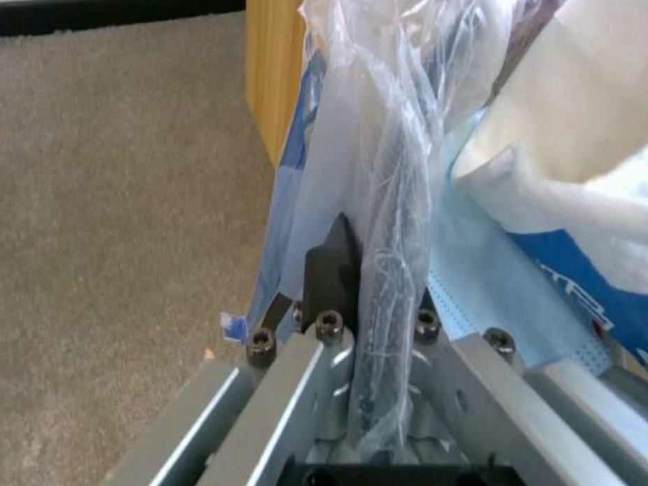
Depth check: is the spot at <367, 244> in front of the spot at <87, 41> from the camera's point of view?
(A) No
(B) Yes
(B) Yes
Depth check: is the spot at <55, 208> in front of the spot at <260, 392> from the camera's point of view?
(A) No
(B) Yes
(A) No
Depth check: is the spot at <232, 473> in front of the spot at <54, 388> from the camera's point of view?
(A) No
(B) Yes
(B) Yes
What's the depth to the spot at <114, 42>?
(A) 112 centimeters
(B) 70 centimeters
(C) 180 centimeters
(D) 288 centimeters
(B) 70 centimeters
